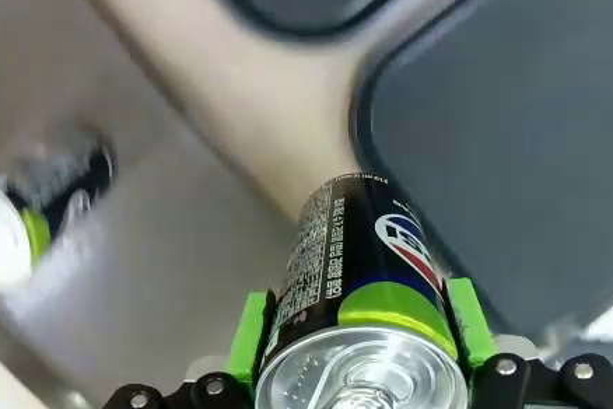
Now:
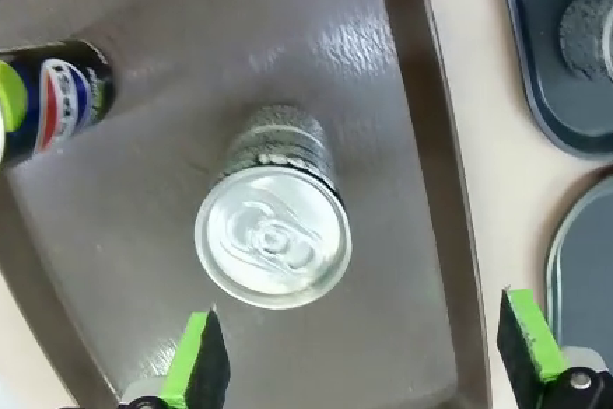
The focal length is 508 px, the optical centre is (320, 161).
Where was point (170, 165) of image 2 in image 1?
hidden
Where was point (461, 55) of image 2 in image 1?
[173, 19]
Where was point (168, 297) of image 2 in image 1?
[81, 308]
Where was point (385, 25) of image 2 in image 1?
[103, 31]
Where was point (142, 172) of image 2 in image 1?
hidden
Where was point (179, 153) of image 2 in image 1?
hidden
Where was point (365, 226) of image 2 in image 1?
[176, 194]
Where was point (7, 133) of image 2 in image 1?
out of view
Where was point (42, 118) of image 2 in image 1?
out of view
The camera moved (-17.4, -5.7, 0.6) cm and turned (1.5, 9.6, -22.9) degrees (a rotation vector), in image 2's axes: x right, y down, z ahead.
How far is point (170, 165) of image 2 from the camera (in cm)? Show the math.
In image 1: hidden, so can't triangulate
Estimated depth ≈ 28.0 cm
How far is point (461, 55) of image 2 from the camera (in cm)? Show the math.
In image 1: (173, 19)
Lens distortion: too large to triangulate
Estimated depth ≈ 27.2 cm
